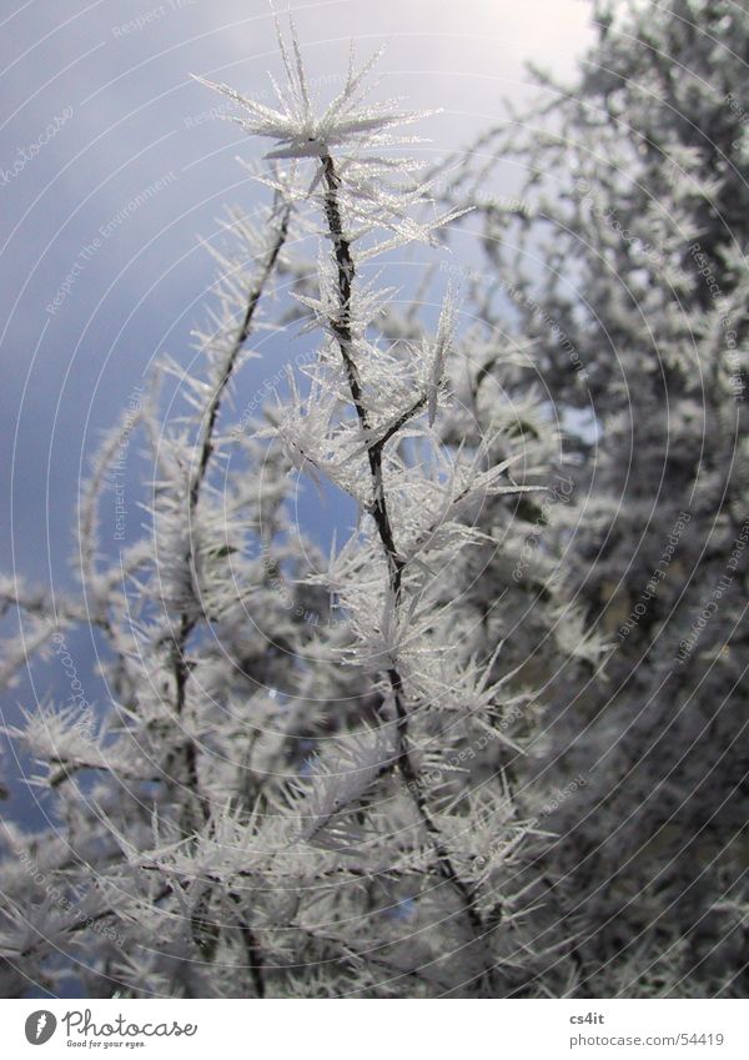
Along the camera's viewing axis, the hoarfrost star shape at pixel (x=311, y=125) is 23.9 centimeters out.
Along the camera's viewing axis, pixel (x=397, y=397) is 24.9 centimeters out.
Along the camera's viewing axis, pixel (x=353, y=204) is 24.7 centimeters out.
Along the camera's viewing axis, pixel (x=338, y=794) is 28.1 centimeters out.
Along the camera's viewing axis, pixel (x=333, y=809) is 28.0 centimeters out.
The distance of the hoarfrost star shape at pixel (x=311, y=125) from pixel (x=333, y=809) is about 14.4 centimeters.
